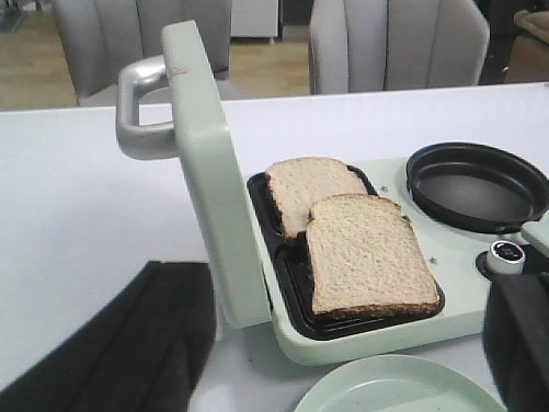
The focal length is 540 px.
Q: width of the slice at (370,273)? Reply in plain English.
A: About 10.2 cm, judging by the image.
Q: Depth reading at the slice at (370,273)? Reply in plain English.
A: Roughly 46.3 cm.
